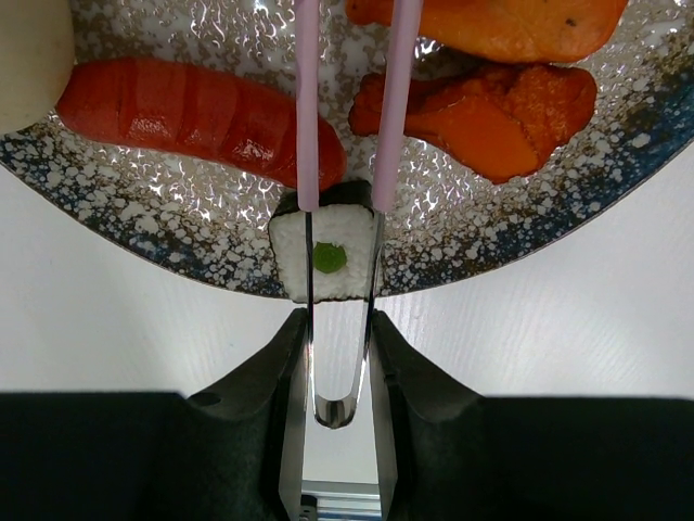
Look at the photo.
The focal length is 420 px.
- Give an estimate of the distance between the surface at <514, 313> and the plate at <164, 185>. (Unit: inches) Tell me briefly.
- Around 7.2 in.
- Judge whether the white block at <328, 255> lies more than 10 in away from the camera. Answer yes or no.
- no
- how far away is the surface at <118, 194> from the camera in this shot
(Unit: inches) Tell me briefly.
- The depth is 6.6 in.
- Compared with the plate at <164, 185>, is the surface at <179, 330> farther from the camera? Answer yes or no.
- yes
